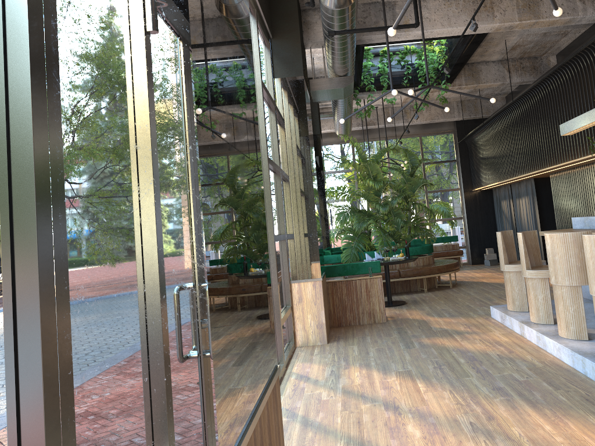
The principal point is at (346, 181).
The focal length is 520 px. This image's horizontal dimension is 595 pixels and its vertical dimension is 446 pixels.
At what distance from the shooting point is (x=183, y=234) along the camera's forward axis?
1301mm

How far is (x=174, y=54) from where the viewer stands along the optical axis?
1342 mm

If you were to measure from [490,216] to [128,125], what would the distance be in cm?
1375

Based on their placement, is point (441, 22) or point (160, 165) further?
point (441, 22)

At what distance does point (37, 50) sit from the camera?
1309mm

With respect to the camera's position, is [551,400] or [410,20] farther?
[410,20]

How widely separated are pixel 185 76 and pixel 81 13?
12.8 inches

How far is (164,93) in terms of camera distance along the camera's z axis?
52.5 inches

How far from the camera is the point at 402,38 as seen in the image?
740 centimetres

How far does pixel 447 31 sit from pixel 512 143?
4.24 metres

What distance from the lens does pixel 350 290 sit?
282 inches

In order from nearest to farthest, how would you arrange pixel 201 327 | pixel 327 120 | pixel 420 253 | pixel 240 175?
pixel 201 327 → pixel 240 175 → pixel 420 253 → pixel 327 120

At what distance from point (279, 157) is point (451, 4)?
3304 mm

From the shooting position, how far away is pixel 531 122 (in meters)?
9.57

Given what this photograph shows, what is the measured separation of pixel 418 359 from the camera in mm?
5076

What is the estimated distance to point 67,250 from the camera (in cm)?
130

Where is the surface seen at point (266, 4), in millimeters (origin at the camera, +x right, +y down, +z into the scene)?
(-954, -2116, 6151)

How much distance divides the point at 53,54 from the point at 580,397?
3.83 metres

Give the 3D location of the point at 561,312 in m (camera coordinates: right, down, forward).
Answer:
(1.99, 1.21, 4.79)

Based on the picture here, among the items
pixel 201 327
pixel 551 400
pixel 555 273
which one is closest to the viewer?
pixel 201 327

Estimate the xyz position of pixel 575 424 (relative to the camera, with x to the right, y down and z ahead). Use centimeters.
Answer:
(143, 151, 321)

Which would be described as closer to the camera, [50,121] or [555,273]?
[50,121]

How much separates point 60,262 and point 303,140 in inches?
201
